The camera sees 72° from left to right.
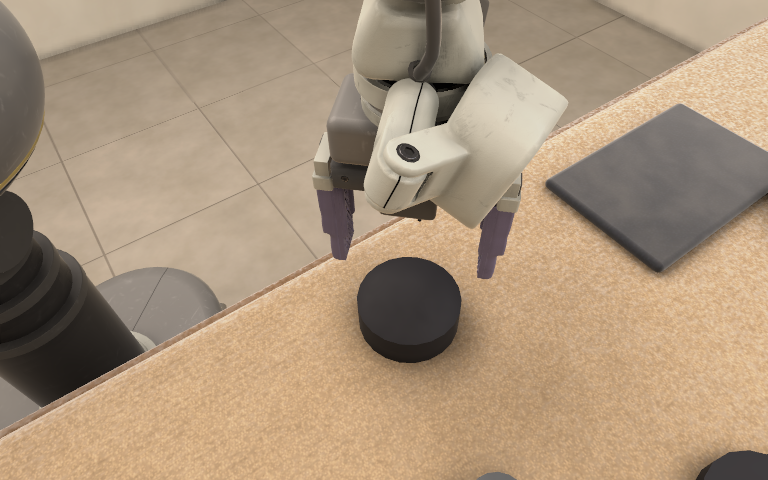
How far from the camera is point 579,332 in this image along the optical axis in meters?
0.435

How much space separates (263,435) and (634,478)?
262mm

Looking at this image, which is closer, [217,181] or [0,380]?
[0,380]

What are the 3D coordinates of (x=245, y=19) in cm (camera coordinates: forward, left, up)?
(216.9, 56.8, 90.4)

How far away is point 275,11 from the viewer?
7.236 feet

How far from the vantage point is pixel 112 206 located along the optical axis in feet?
4.950

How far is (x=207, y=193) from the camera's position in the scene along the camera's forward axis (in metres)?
1.534

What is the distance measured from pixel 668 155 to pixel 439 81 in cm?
41.4

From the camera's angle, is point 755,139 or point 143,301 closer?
point 755,139

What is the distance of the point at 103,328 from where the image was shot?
2.436 feet

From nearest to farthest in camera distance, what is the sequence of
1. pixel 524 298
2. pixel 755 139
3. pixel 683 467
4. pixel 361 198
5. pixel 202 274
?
pixel 683 467
pixel 524 298
pixel 755 139
pixel 202 274
pixel 361 198

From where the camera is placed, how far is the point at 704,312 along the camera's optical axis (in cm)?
44.4

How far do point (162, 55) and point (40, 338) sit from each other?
5.399 ft

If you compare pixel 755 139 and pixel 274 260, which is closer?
pixel 755 139

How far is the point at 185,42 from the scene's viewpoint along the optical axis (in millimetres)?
2065

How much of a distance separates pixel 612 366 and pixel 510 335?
0.265ft

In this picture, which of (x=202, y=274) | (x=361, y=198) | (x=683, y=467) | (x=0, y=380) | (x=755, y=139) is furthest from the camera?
(x=361, y=198)

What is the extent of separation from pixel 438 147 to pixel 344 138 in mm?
85

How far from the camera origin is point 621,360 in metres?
0.418

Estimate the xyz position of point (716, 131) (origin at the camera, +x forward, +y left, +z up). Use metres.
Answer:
(0.573, -0.360, 0.118)

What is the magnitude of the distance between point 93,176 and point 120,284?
2.412 ft

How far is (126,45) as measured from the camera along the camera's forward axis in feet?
6.758

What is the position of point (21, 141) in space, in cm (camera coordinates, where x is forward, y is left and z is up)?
(46.5, 31.8, 8.6)
